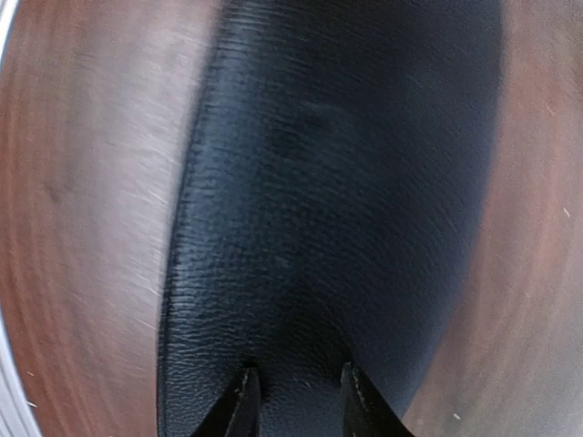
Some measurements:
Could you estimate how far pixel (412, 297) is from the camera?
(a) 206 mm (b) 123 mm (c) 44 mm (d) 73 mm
b
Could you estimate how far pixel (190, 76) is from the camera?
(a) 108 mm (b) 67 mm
a
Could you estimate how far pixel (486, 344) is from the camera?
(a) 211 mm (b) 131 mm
b
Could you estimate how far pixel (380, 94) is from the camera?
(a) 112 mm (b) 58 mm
a
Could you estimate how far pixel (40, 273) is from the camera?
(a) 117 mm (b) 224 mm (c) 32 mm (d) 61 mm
a
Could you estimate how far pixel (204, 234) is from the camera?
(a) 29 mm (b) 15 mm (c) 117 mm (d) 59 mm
c
